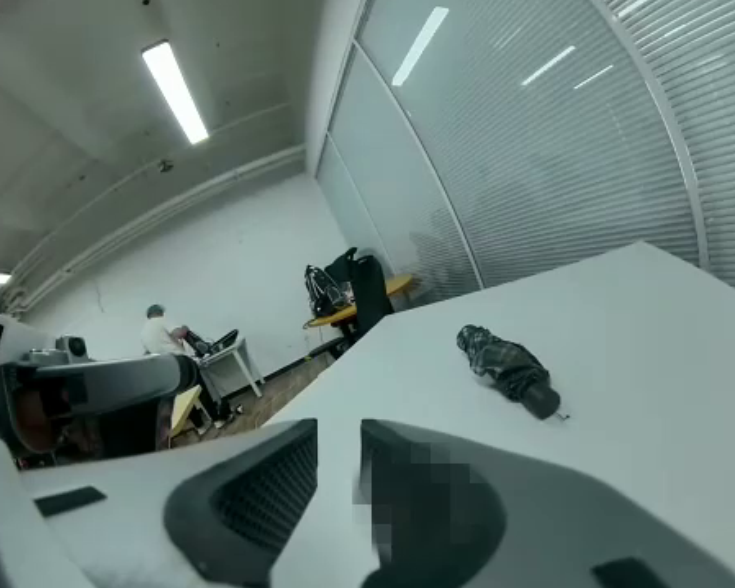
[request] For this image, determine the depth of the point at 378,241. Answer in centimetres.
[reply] 242 cm
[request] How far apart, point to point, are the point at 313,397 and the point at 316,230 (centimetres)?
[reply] 300 cm
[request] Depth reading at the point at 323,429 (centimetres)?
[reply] 47 cm
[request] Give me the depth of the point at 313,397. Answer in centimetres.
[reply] 63 cm
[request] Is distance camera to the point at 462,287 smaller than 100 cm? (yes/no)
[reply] No
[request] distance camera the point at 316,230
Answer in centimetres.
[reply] 334 cm
